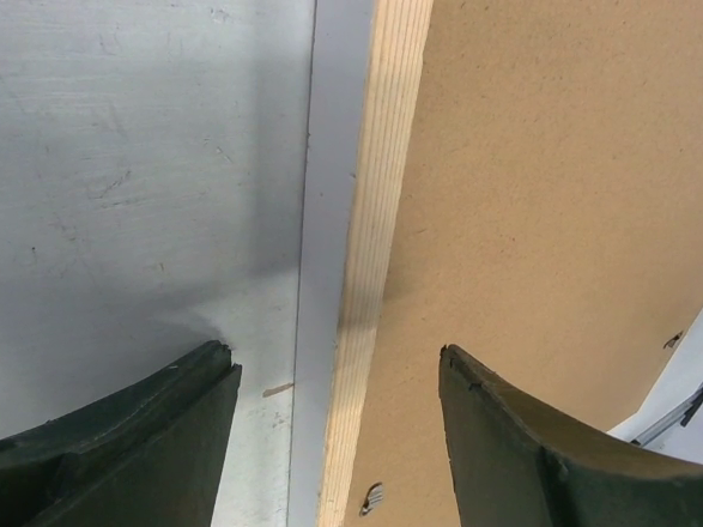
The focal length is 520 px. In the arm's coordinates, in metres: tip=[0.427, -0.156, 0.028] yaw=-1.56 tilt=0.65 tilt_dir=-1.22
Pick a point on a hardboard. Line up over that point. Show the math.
Hardboard: at (619, 116)
Where the gripper would land: (319, 338)
Gap right in the image ≈ 0.137 m
Gap up in the image ≈ 0.037 m
Image right, in the arm's axes = (cos(yaw), sin(yaw)) = (cos(-1.56), sin(-1.56)) = (0.011, -1.000)
Image up, in the arm's axes = (-sin(yaw), cos(yaw)) = (1.000, 0.011)
Move = gap right × image right + gap up × image up = 0.137 × (0.011, -1.000) + 0.037 × (1.000, 0.011) = (0.039, -0.137) m
Goal = tip + move = (0.427, -0.156) + (0.039, -0.137) = (0.466, -0.293) m
Length of the move = √(0.039² + (-0.137)²) = 0.142 m
Already lined up (within 0.02 m)? 0.142 ≥ 0.02, so no
